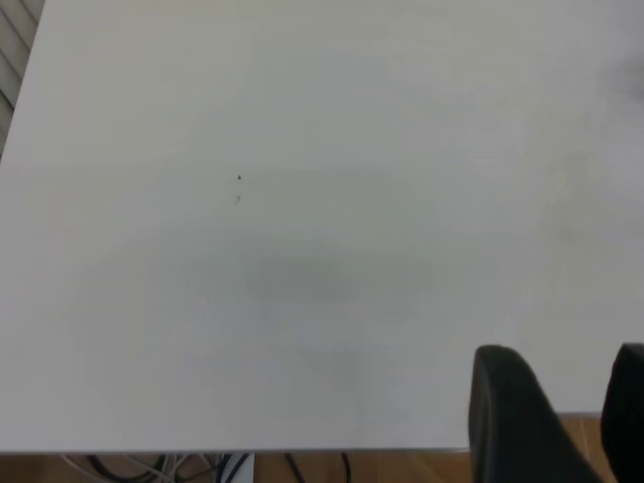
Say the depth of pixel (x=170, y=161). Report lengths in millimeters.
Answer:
around 568 millimeters
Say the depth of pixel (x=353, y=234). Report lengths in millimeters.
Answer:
around 531 millimeters
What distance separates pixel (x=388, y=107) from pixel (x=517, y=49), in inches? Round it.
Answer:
around 6 inches
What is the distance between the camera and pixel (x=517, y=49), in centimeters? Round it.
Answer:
around 62 centimeters
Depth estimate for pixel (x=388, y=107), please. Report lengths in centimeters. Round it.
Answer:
around 59 centimeters
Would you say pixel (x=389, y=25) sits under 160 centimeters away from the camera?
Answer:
yes
